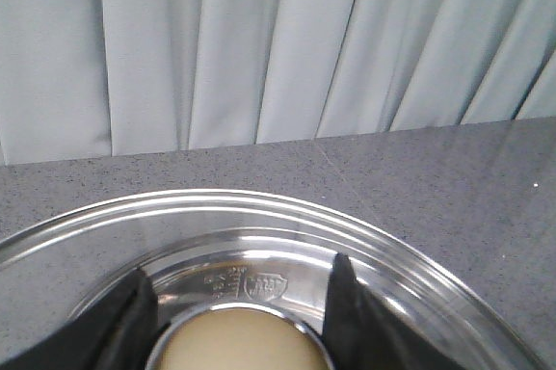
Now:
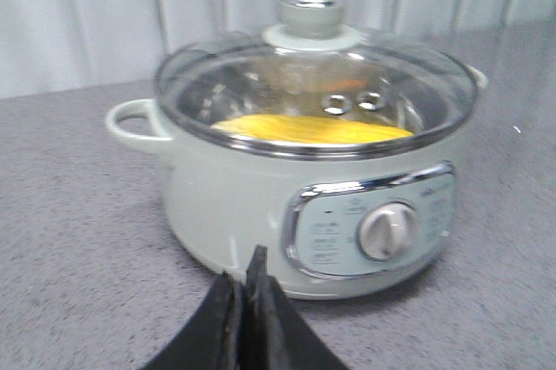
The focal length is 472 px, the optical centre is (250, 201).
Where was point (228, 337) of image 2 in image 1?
on the gripper
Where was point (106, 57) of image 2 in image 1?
[24, 132]
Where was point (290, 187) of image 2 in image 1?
out of view
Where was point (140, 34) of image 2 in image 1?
[73, 107]
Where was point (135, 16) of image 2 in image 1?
[68, 87]
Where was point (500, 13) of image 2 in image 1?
[517, 104]
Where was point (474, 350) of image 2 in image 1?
out of view
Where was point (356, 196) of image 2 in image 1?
out of view
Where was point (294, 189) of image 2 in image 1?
out of view
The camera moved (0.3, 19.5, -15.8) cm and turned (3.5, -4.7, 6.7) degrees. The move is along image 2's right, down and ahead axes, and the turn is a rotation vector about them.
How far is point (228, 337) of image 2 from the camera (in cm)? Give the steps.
In image 1: it moves with the camera, so can't triangulate
Estimated depth ≈ 9.5 cm
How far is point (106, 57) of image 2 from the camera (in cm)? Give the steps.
In image 1: (24, 132)
Lens distortion: small
Corrected for the turn = (24, 132) rotated by (-3.5, 4.7, -6.7) degrees = (66, 187)
Disparity in y = 187 - 57 = 130 px
Pixels from centre = 187 - 201 = -14 px
Depth = (focal length * move down - pixels from centre * move ahead) / disparity = (472 * 19.5 - (-14) * (-15.8)) / 130 = (9204 - 221.2) / 130 = 8982.8 / 130 = 69.1 cm
